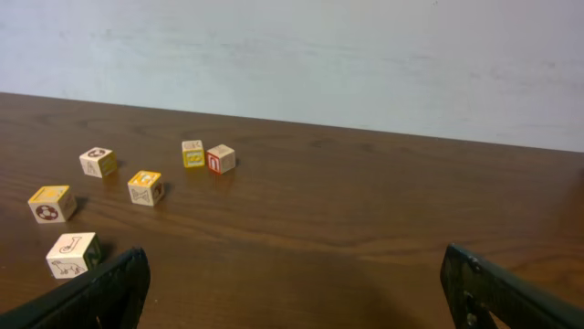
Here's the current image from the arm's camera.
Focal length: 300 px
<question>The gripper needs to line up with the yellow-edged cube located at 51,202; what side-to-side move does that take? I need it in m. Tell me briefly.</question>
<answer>0.257 m to the left, more or less.</answer>
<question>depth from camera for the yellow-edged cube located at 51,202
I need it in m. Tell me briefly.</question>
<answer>Depth: 0.315 m.</answer>
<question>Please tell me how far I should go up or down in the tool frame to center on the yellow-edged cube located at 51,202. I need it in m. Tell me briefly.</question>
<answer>Move the gripper 0.098 m down.</answer>
